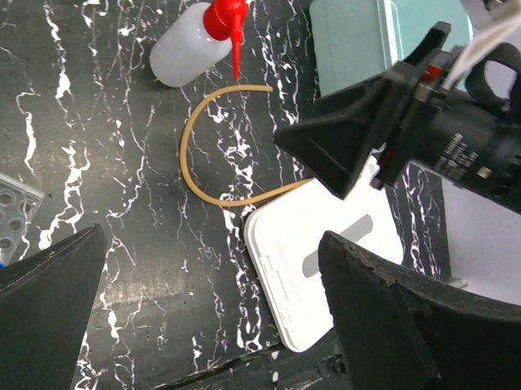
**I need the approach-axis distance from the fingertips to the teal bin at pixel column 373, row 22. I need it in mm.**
That'd be 385mm.

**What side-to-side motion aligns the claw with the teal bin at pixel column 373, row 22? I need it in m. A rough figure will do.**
Something like 0.21m to the right.

